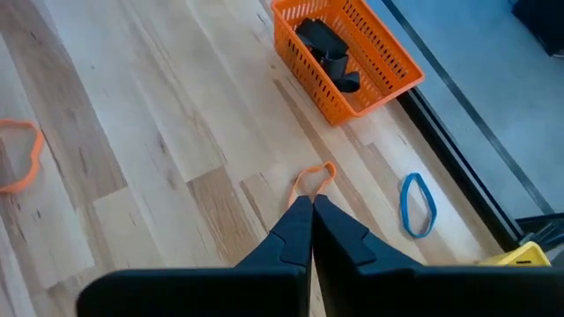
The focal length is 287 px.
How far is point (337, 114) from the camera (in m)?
0.299
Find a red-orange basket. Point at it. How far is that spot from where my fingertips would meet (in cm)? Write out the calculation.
Where the fingertips would meet: pixel (315, 206), depth ≈ 10.9 cm
Red-orange basket: pixel (328, 44), depth ≈ 32.3 cm
Forward = object depth - fingertip depth = 32.3 - 10.9 = 21.4 cm
Right of the fingertips ≈ 3.5 cm
Down from the fingertips ≈ -14.7 cm
Straight-line distance = sqrt(forward^2 + right^2 + down^2) = sqrt(21.4^2 + 3.5^2 + (-14.7)^2) = 26.2 cm
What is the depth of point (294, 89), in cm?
33.2
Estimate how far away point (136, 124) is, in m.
0.271
